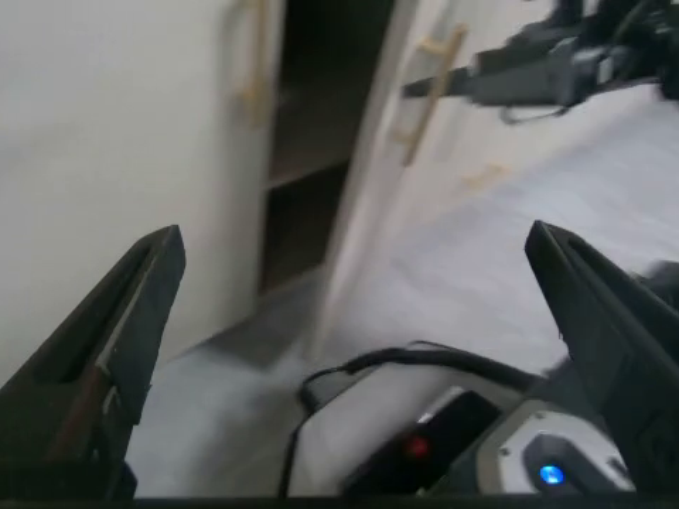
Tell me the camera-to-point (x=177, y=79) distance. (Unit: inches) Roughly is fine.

Point (x=177, y=79) sits about 15 inches away.

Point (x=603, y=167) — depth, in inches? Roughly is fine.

Estimated at 61 inches.

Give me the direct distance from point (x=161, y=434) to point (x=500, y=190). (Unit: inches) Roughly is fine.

Close to 43 inches.

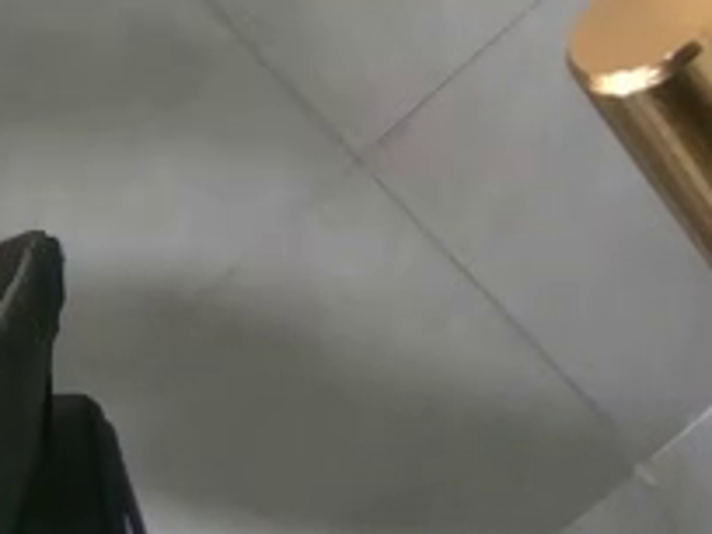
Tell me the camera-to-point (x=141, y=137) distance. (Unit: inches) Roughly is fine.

Point (x=141, y=137) sits about 24 inches away.

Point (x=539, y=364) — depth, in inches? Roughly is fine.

Estimated at 31 inches.

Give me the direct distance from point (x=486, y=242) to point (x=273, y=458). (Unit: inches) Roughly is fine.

Close to 8 inches.

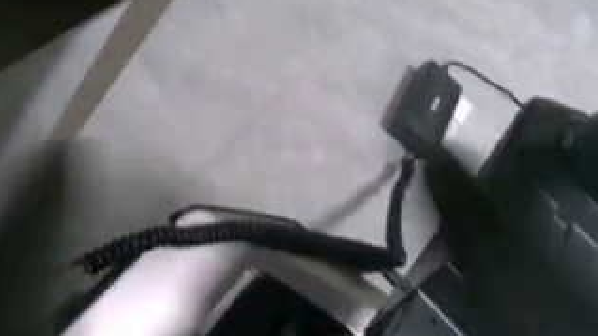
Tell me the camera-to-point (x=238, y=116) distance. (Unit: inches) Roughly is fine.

Point (x=238, y=116) sits about 39 inches away.

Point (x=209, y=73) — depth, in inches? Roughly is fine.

Estimated at 39 inches.

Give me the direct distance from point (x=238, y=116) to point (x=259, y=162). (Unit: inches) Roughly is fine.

Close to 3 inches.

